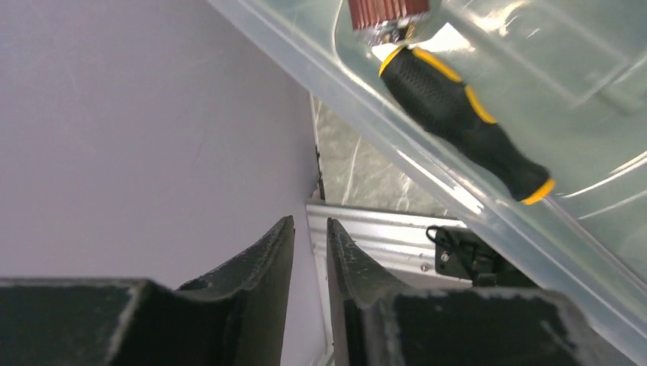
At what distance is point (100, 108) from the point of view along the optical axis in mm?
250

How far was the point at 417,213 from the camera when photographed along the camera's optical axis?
439 mm

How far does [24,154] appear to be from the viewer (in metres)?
0.211

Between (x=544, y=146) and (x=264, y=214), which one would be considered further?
(x=264, y=214)

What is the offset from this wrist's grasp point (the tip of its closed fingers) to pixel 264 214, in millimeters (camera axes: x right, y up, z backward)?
(-71, -22, -289)

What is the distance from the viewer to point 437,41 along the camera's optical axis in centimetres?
16.7

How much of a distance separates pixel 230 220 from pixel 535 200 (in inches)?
12.19

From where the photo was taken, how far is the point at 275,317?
0.299ft

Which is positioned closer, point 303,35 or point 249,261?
point 249,261

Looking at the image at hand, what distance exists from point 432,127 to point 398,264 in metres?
0.347

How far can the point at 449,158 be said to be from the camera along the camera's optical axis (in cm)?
18.4

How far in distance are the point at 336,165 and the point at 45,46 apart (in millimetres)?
333

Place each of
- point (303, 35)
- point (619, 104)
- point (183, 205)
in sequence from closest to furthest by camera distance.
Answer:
1. point (619, 104)
2. point (303, 35)
3. point (183, 205)

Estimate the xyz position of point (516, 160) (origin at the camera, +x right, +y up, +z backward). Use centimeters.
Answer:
(9.3, 1.2, -15.7)

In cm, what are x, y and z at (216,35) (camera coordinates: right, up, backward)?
(-11.1, 15.6, -34.1)

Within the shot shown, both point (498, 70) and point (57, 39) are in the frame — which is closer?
point (498, 70)

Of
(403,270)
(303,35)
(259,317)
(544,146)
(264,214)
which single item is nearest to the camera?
(259,317)

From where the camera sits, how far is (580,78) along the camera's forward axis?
0.147 m

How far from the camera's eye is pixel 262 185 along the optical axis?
0.432 meters

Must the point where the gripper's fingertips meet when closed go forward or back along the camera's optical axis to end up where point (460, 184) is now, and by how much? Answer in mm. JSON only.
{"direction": "forward", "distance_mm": 40}

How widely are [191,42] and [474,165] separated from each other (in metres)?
0.281

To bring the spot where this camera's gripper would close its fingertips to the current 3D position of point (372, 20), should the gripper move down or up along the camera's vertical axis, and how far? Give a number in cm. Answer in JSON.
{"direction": "up", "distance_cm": 9.3}

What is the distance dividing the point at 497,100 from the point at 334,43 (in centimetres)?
9.6

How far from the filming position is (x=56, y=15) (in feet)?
0.722

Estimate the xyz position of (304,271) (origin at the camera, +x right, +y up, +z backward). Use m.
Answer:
(-0.030, -0.141, -0.537)

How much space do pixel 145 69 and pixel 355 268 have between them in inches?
10.89

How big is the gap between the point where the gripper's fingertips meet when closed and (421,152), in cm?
8.7
